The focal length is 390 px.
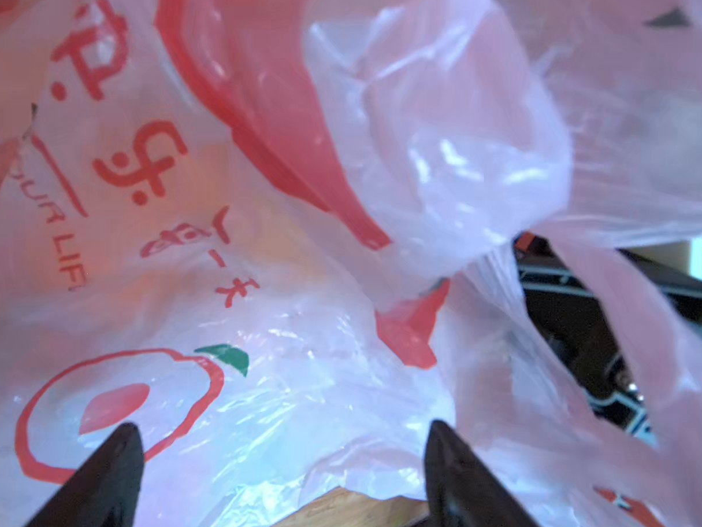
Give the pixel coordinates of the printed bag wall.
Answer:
(196, 246)

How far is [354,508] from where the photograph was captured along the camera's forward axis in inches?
17.34

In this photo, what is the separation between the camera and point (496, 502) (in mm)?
79

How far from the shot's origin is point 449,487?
0.297 feet

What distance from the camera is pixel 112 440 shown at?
0.262 ft

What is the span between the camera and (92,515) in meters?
0.07

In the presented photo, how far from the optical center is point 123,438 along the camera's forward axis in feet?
0.27

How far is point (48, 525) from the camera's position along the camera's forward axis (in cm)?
6.0
